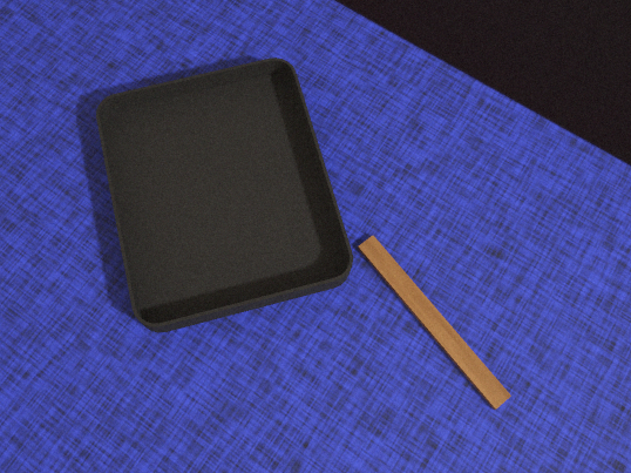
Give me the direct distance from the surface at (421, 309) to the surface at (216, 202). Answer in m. 0.11
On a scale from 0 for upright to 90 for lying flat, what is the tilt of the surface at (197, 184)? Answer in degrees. 90
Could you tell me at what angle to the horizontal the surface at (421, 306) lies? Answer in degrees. 0
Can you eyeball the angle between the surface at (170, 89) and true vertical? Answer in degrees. 1
